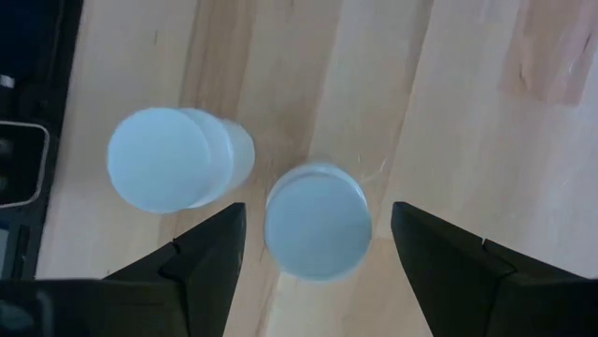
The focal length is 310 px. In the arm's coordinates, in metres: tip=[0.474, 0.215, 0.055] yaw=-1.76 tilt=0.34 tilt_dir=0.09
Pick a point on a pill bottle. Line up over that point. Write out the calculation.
Pill bottle: at (318, 222)
Spot straight below the gripper: (327, 217)
Offset right in the picture: about -0.003 m
Offset up in the picture: about 0.000 m
Picture right, in the arm's axes = (cos(yaw), sin(yaw)) = (cos(-1.76), sin(-1.76)) = (-0.188, -0.982)
Picture up, in the arm's axes = (-sin(yaw), cos(yaw)) = (0.982, -0.188)
Move = offset right * picture right + offset up * picture up = -0.003 * (-0.188, -0.982) + 0.000 * (0.982, -0.188) = (0.001, 0.003) m
Goal = tip + move = (0.474, 0.215) + (0.001, 0.003) = (0.475, 0.218) m
Distance to move = sqrt(0.001^2 + 0.003^2) = 0.003 m
Already lined up (within 0.02 m)? 0.003 < 0.02, so yes
